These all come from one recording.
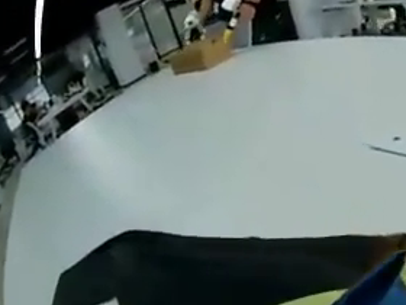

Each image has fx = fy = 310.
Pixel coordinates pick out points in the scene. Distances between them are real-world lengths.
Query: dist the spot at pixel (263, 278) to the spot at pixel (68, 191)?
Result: approximately 60.1 centimeters
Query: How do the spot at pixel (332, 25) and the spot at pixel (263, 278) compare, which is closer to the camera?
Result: the spot at pixel (263, 278)
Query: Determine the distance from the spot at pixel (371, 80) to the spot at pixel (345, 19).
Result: approximately 227.3 centimeters
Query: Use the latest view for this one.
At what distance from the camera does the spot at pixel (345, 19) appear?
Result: approximately 234.1 centimeters
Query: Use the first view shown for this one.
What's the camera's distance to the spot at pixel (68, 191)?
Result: approximately 70.7 centimeters
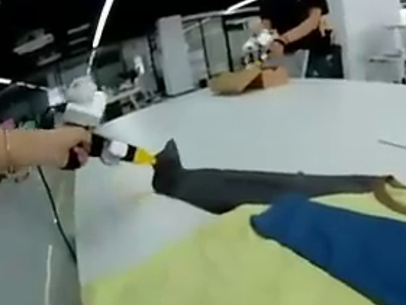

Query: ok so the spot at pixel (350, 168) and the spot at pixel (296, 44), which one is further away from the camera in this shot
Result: the spot at pixel (296, 44)
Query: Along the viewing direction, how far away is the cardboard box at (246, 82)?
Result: approximately 140.4 centimeters
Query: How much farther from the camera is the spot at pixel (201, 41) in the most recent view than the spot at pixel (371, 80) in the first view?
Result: 535.0 centimeters
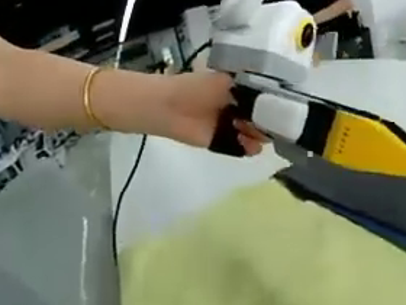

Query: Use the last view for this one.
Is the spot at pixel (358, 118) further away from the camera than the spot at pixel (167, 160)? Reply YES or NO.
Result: NO
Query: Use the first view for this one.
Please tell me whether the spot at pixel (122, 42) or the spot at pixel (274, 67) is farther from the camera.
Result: the spot at pixel (122, 42)
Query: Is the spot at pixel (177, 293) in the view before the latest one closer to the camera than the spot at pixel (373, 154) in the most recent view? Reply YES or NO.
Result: NO
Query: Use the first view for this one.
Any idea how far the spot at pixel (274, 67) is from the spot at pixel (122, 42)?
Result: approximately 525.5 centimeters
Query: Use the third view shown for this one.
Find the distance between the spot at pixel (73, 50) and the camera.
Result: approximately 531.9 centimeters
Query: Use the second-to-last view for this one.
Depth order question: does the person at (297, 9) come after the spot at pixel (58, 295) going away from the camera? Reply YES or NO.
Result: YES
